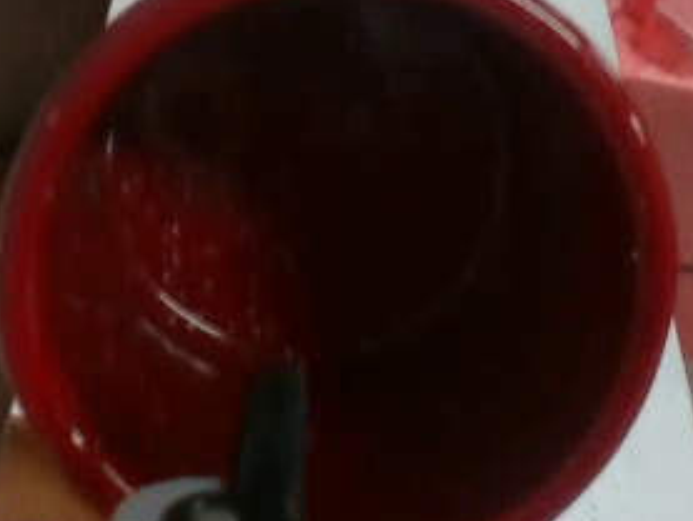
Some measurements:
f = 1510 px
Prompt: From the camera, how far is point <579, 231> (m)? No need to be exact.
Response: 0.26 meters.

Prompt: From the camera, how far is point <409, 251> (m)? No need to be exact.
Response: 0.30 meters.

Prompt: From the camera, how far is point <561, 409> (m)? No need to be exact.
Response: 0.25 meters.

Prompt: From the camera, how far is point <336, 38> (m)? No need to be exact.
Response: 0.28 meters.

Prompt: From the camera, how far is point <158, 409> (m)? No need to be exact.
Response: 0.28 meters.

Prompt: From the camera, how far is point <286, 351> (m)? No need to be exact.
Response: 0.31 meters.

